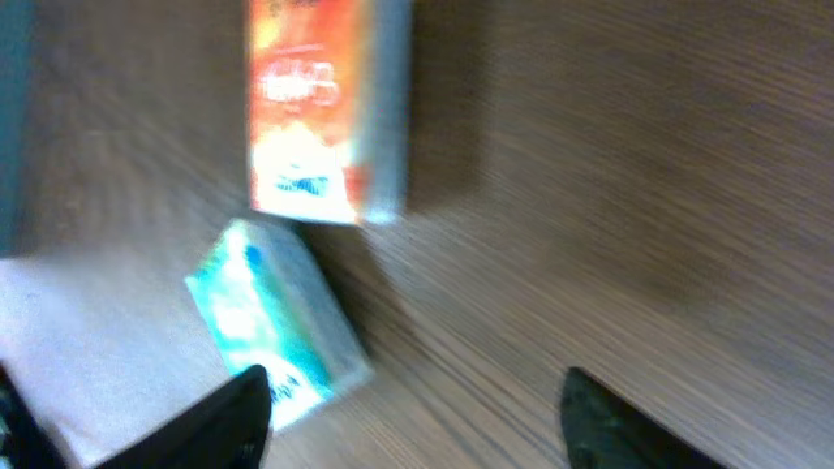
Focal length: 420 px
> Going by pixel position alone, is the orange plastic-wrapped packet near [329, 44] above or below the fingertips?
Above
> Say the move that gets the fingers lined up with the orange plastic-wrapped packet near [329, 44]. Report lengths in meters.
Left: 0.025 m, then up: 0.070 m
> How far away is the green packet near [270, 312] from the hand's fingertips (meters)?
0.076 m
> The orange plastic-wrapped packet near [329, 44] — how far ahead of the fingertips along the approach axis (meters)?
0.064 m
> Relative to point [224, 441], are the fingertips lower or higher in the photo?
Higher
